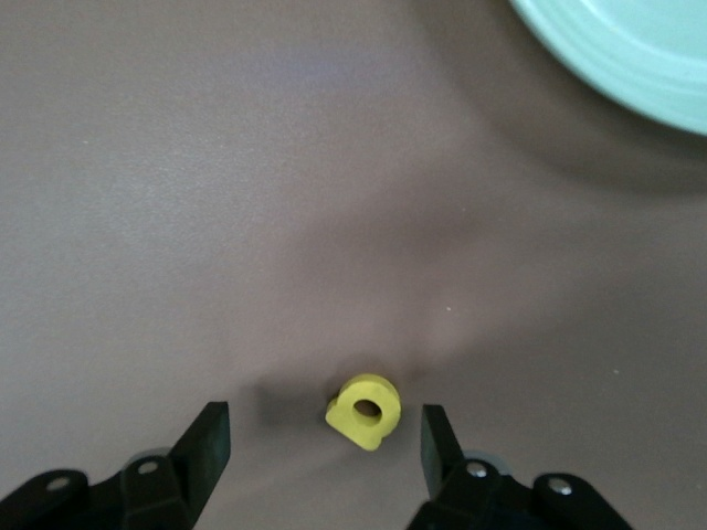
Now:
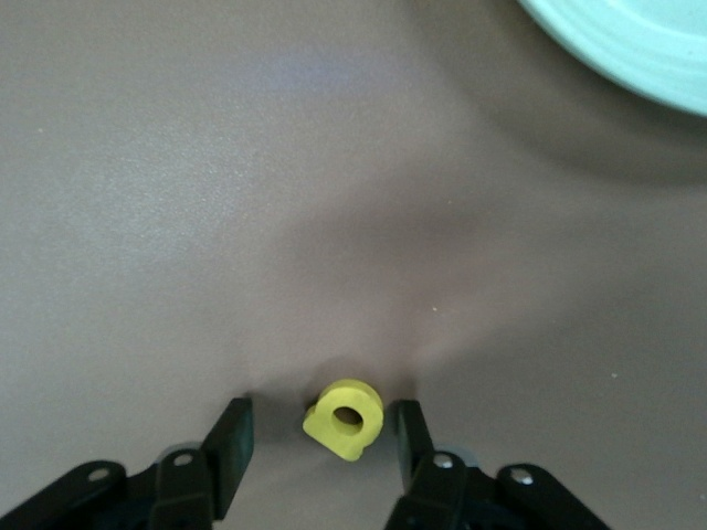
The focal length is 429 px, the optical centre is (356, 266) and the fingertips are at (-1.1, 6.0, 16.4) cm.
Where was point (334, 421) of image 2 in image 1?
[354, 413]
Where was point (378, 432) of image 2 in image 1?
[395, 423]
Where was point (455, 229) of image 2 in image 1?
[468, 234]
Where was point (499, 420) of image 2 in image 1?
[509, 413]
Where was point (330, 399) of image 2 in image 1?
[351, 392]
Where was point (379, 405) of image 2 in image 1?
[396, 398]
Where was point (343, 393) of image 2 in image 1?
[363, 387]
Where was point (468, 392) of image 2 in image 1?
[480, 387]
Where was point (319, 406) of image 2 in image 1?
[341, 399]
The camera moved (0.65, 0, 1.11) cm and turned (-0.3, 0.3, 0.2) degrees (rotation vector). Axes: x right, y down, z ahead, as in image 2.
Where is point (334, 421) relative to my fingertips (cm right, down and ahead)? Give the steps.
Same point in image 1: (354, 413)
Lens distortion: small
Corrected for the turn = (354, 413) rotated by (0.3, -0.3, -0.2) degrees = (352, 411)
Parallax in x = 352 - 334 = 18 px
Pixels from centre = 352 - 356 = -4 px
Depth = (focal length · move right - pixels from centre · move ahead) / parallax = (429 · 0.65 - (-4) · 1.11) / 18 = (278.85 - (-4.44)) / 18 = 283.29 / 18 = 15.7 cm
Right of the camera = (x - centre x) · depth / focal length = (334 - 356) · 15.7 / 429 = -0.8 cm
Down from the camera = (y - centre y) · depth / focal length = (421 - 266) · 15.7 / 429 = 5.7 cm
From the fingertips = (right, down, depth) - fingertips = (-0.8, 5.7, 15.7) - (-1.1, 6.0, 16.4) = (0.3, -0.3, -0.7) cm
Is that point where the fingertips would close? yes
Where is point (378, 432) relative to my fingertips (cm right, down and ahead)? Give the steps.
Same point in image 1: (395, 423)
Lens distortion: small
Corrected for the turn = (395, 423) rotated by (0.3, -0.3, -0.2) degrees = (393, 420)
Parallax in x = 393 - 378 = 15 px
Pixels from centre = 393 - 356 = 37 px
Depth = (focal length · move right - pixels from centre · move ahead) / parallax = (429 · 0.65 - 37 · 1.11) / 15 = (278.85 - 41.07) / 15 = 237.78 / 15 = 15.9 cm
Right of the camera = (x - centre x) · depth / focal length = (378 - 356) · 15.9 / 429 = 0.8 cm
Down from the camera = (y - centre y) · depth / focal length = (432 - 266) · 15.9 / 429 = 6.2 cm
From the fingertips = (right, down, depth) - fingertips = (0.8, 6.2, 15.9) - (-1.1, 6.0, 16.4) = (1.9, 0.2, -0.5) cm
Is that point where the fingertips would close? yes
